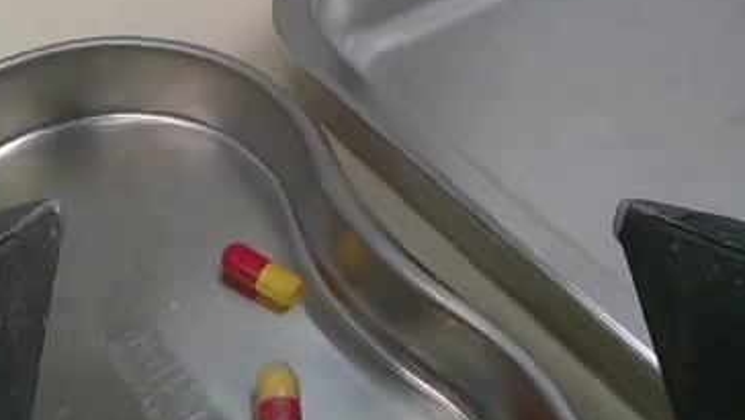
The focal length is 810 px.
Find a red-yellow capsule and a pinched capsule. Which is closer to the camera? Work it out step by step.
Red-yellow capsule: at (246, 267), depth ≈ 17.5 cm
Pinched capsule: at (279, 416), depth ≈ 15.2 cm
Compare the depths: 15.2 < 17.5
Answer: pinched capsule
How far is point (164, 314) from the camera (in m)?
0.172
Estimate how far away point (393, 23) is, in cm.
25.0
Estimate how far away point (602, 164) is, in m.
0.216
